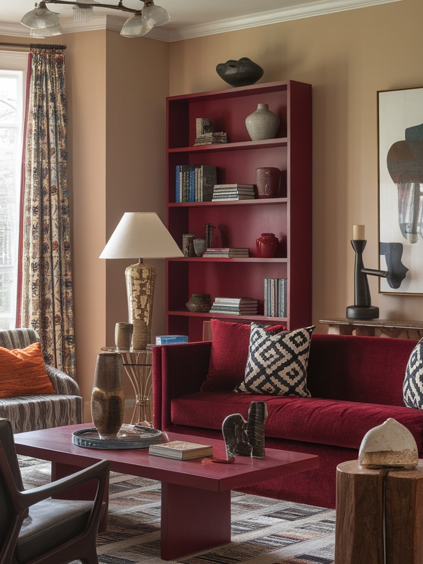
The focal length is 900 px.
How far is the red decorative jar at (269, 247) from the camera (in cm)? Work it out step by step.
Edges: (267, 232), (267, 258)
Physical size ≈ 18.1 cm
Size in the image = 258 - 232 = 26 px
Depth = focal length * physical size / size in the image = 900 * 18.1 / 26 = 626.5 cm
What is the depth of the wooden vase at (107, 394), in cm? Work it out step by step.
Edges: (107, 352), (107, 438)
Physical size ≈ 36.4 cm
Size in the image = 438 - 352 = 86 px
Depth = focal length * physical size / size in the image = 900 * 36.4 / 86 = 380.9 cm
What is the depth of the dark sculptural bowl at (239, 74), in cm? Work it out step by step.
Edges: (219, 76), (262, 69)
Physical size ≈ 31.9 cm
Size in the image = sqrt((262 - 219)^2 + (76 - 69)^2) = 44 px
Depth = focal length * physical size / size in the image = 900 * 31.9 / 44 = 652.5 cm
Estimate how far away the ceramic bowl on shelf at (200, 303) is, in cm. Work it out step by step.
Edges: (185, 305), (211, 305)
Physical size ≈ 19.6 cm
Size in the image = 211 - 185 = 26 px
Depth = focal length * physical size / size in the image = 900 * 19.6 / 26 = 678.5 cm
